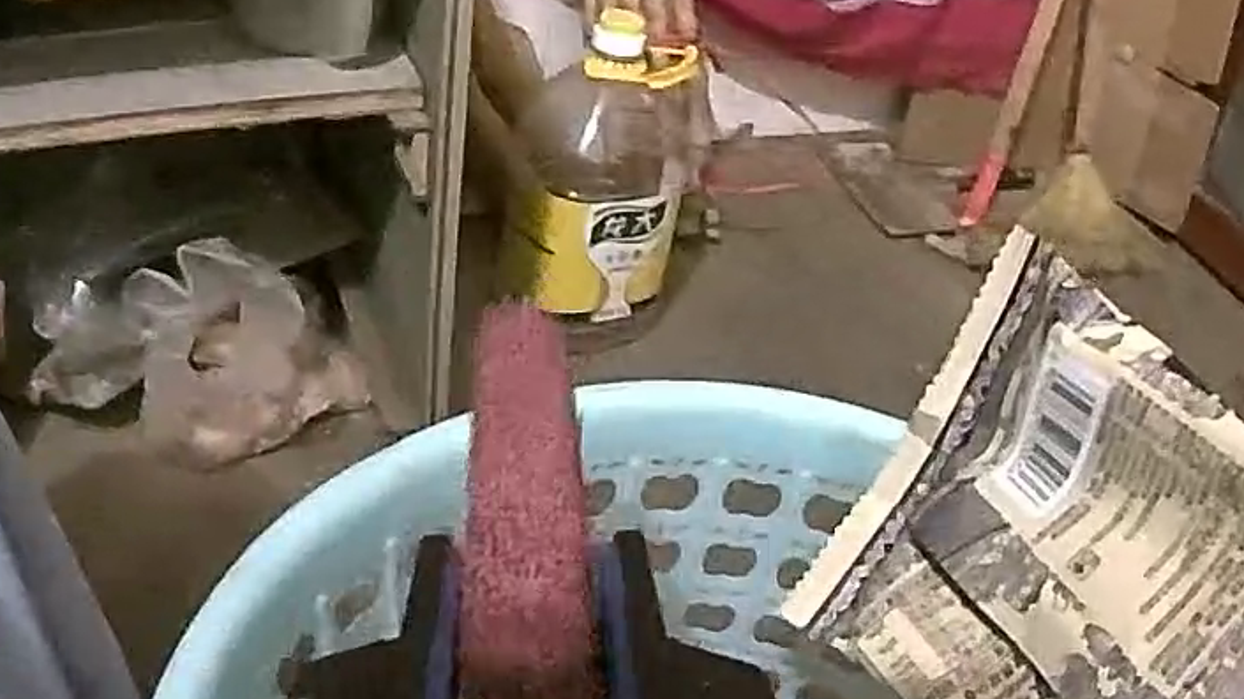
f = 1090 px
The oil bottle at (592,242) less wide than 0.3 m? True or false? True
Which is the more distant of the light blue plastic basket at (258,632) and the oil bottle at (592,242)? The oil bottle
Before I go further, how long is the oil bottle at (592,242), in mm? Roughly 298 mm
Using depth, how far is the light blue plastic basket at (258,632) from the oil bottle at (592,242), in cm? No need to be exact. Roughly 81 cm
